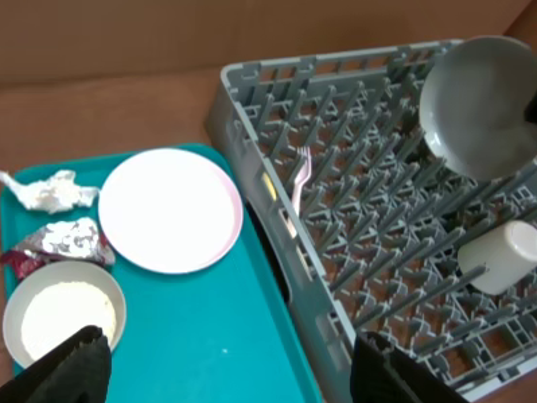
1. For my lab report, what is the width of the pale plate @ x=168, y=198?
To fit around the pale plate @ x=168, y=198, the fingers should spread 187 millimetres.
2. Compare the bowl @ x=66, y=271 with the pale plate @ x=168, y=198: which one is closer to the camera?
Measured from the camera, the closer of the bowl @ x=66, y=271 and the pale plate @ x=168, y=198 is the bowl.
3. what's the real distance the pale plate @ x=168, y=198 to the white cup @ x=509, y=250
Taking depth into account, the pale plate @ x=168, y=198 and the white cup @ x=509, y=250 are 431 millimetres apart.
